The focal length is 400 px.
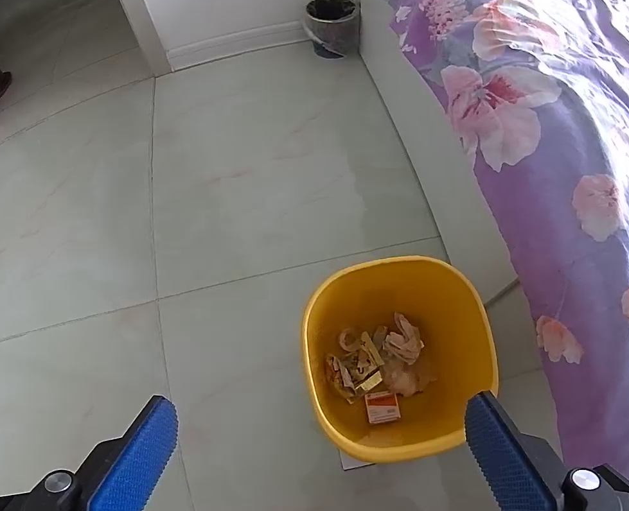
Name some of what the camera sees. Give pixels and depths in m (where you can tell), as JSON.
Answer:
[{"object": "purple floral quilt", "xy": [612, 125], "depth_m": 0.394}, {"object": "yellow bin", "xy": [324, 311]}, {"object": "small dark bin", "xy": [332, 24], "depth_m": 0.987}, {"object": "small orange box", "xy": [384, 407], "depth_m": 0.574}]

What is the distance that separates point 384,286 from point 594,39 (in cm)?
61.4

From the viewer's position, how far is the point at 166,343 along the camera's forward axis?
2.633 ft

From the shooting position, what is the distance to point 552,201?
1.306 feet

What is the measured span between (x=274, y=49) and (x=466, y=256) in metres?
0.905

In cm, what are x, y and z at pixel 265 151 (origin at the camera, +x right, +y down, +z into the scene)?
(-12.6, -27.1, 99.3)

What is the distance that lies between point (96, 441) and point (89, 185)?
691 mm

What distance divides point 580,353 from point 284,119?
911mm

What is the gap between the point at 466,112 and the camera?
19.83 inches

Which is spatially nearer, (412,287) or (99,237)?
(412,287)

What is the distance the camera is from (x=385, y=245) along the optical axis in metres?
0.877

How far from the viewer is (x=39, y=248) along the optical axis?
0.917 metres

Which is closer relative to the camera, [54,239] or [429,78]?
[429,78]

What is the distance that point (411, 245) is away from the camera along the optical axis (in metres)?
0.874

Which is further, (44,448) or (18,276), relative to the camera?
(18,276)

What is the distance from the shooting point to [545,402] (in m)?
0.576

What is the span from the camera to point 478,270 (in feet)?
2.333

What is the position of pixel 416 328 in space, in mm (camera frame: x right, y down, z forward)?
(161, 113, 598)
